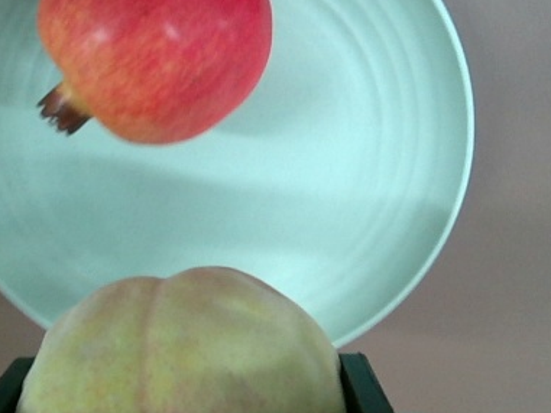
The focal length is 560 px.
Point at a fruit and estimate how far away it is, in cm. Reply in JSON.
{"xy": [182, 399], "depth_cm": 11.6}
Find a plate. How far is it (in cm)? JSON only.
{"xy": [327, 188], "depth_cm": 25.1}
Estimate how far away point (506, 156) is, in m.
0.251
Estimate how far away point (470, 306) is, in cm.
28.2
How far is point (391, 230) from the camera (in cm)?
24.7
